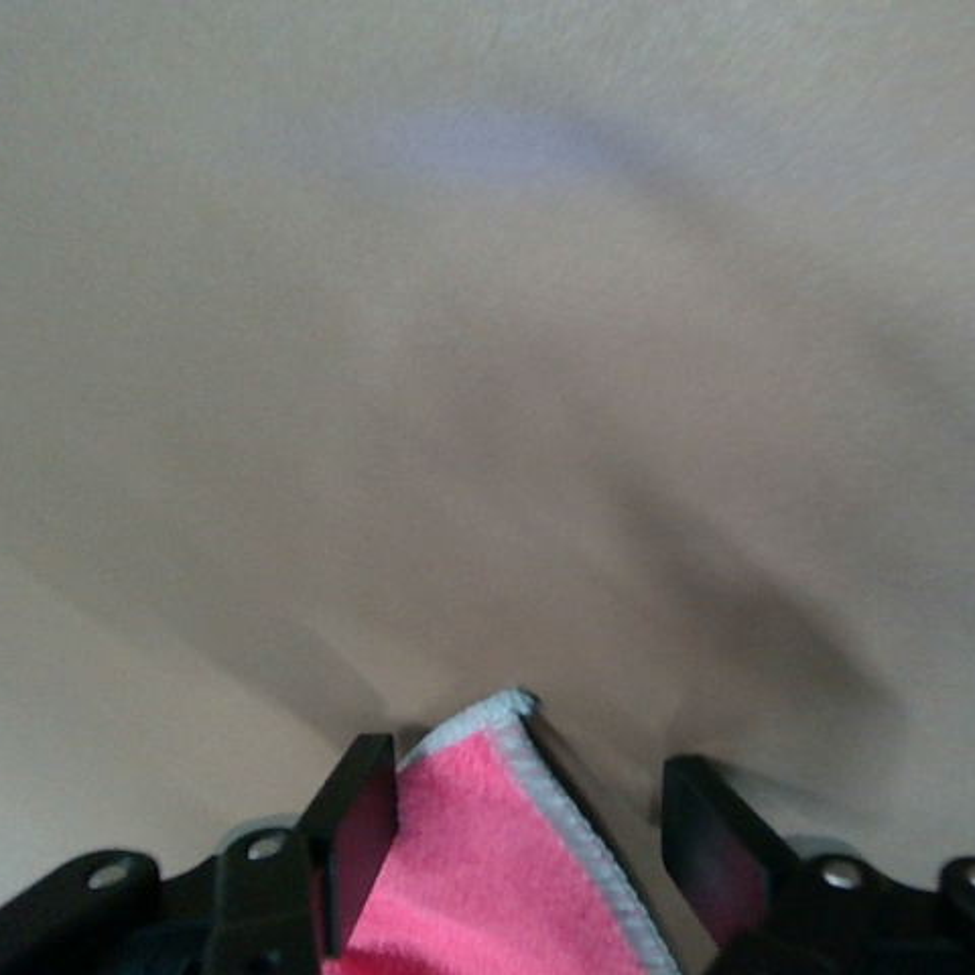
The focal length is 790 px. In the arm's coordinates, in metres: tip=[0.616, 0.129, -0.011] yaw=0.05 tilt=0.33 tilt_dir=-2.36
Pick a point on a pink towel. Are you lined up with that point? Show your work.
Pink towel: at (496, 884)
Spot straight below the gripper: (538, 776)
Offset right in the picture: about -0.001 m
Offset up in the picture: about -0.007 m
Picture right, in the arm's axes = (cos(yaw), sin(yaw)) = (cos(0.05), sin(0.05)) = (0.999, 0.050)
Picture up, in the arm's axes = (-sin(yaw), cos(yaw)) = (-0.050, 0.999)
Move = offset right * picture right + offset up * picture up = -0.001 * (0.999, 0.050) + (-0.007) * (-0.050, 0.999) = (-0.001, -0.007) m
Goal = tip + move = (0.616, 0.129) + (-0.001, -0.007) = (0.615, 0.122) m
Length of the move = sqrt((-0.001)^2 + (-0.007)^2) = 0.007 m
Lined up (within 0.02 m)? 0.007 < 0.02, so yes
